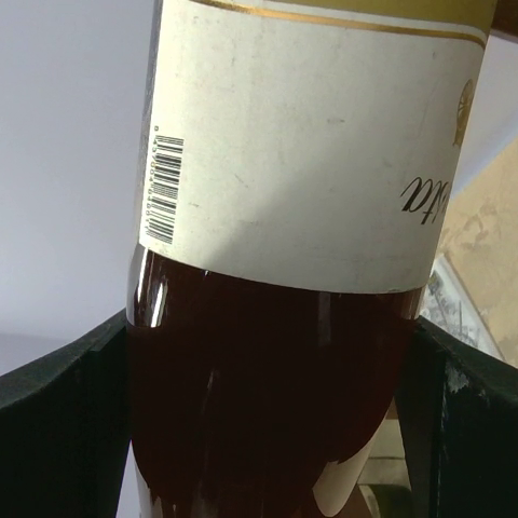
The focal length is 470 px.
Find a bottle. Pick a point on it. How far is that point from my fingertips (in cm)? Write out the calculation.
Where the fingertips would meet: at (266, 314), depth ≈ 15.0 cm
Bottle: at (309, 97), depth ≈ 8.0 cm
Ahead = object depth - fingertip depth = 8.0 - 15.0 = -7.0 cm
Right of the fingertips ≈ 0.8 cm
Down from the fingertips ≈ -4.4 cm
Distance = √(ahead² + right² + down²) = √((-7.0)² + 0.8² + (-4.4)²) = 8.3 cm
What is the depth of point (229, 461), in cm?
10.6
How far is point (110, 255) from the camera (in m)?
0.620
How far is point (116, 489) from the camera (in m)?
0.116
